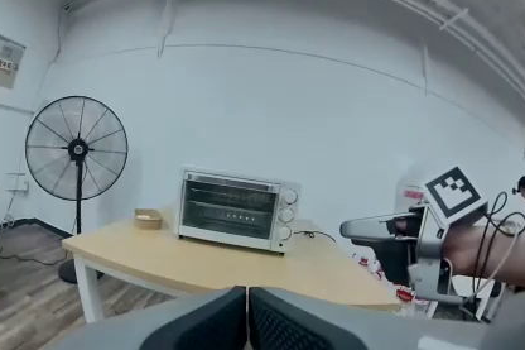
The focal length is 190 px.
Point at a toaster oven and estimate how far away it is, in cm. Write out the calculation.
Location: (234, 210)
Edges: (180, 203), (294, 220)
Span in the image = √((294 - 180)² + (220 - 203)²) = 115 px
Real span ≈ 41.0 cm
Distance = focal length · real span / span in the image = 190 · 41.0 / 115 = 67.7 cm
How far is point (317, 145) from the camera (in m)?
1.457
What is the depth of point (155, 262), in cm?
48.5
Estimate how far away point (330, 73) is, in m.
1.408
